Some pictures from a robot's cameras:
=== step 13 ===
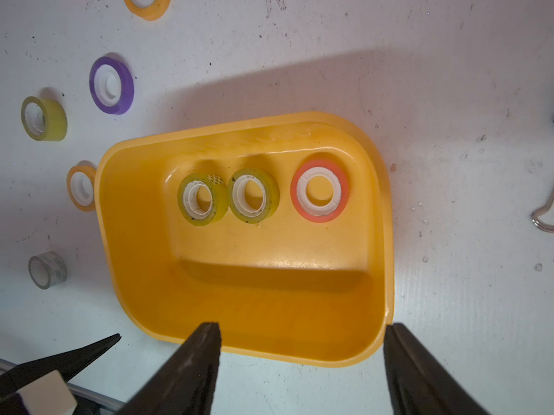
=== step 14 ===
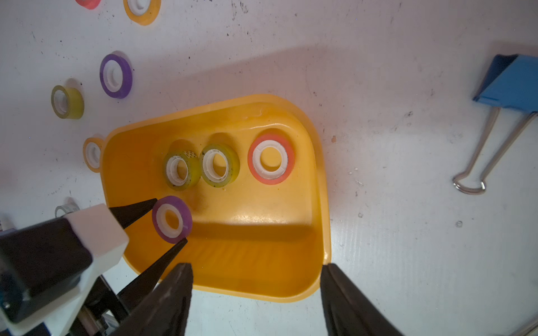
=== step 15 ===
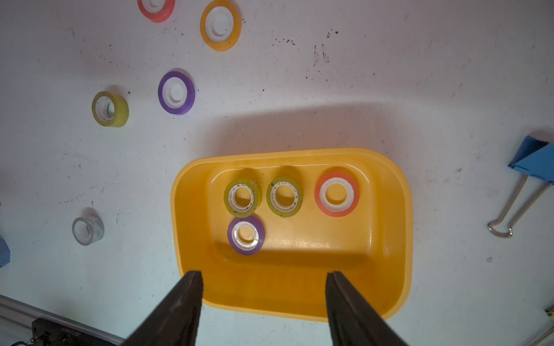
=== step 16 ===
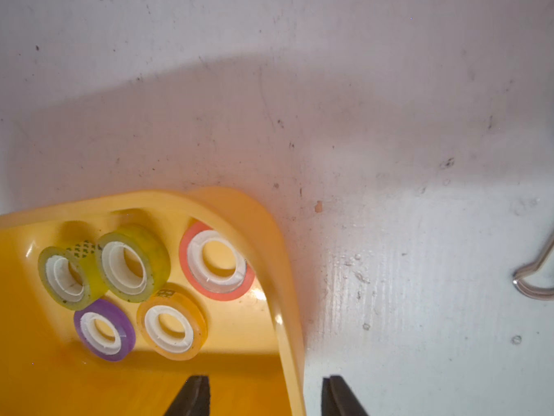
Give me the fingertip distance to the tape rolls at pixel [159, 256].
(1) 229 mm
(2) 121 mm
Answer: 2
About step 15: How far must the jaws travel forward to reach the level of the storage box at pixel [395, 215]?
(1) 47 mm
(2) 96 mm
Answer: 2
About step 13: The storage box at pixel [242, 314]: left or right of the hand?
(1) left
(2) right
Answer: 1
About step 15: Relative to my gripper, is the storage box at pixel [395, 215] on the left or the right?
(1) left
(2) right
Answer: 2
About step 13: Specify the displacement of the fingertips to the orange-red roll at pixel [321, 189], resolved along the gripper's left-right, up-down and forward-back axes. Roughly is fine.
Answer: 8 mm to the right, 1 mm up, 136 mm forward
